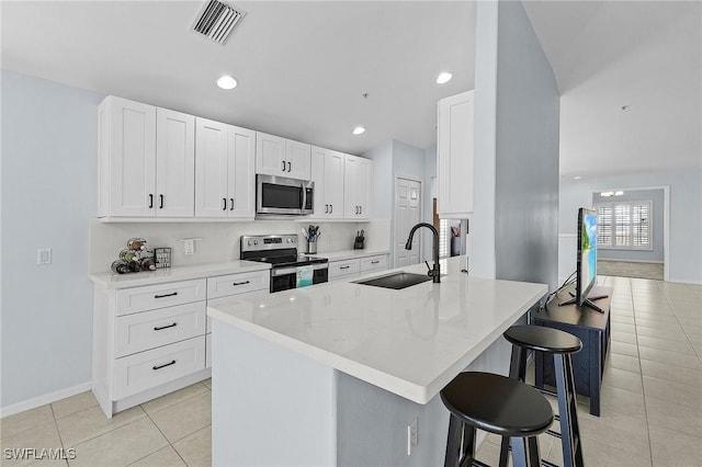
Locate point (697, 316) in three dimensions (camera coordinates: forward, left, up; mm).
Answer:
(4383, -4583, -1097)

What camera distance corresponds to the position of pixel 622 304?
204 inches

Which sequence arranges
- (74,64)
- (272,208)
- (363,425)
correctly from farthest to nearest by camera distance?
(272,208)
(74,64)
(363,425)

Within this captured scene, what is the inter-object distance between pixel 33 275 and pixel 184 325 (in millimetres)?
1069

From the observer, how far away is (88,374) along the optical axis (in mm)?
2586

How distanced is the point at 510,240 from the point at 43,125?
3417 mm

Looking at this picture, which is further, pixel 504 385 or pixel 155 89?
pixel 155 89

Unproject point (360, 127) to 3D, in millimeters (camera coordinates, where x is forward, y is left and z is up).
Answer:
(4254, -120, 1361)

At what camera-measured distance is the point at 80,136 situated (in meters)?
2.53

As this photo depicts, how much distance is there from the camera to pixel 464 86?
12.2 ft

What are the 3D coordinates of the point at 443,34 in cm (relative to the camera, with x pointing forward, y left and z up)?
(282, -79, 170)

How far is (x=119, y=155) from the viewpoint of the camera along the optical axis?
8.10 ft

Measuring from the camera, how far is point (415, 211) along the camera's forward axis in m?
5.34

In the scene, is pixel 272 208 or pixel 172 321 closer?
pixel 172 321

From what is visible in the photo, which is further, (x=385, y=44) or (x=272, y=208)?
(x=272, y=208)

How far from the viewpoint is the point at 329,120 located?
3885 millimetres

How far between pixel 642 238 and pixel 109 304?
13732 mm

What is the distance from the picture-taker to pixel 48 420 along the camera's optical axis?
7.22 feet

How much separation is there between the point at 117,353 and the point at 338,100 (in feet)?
9.71

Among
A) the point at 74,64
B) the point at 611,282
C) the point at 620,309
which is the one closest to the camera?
the point at 74,64

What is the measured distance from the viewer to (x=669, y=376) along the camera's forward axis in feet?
8.83

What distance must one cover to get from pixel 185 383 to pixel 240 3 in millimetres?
2797

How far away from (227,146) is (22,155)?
142 centimetres
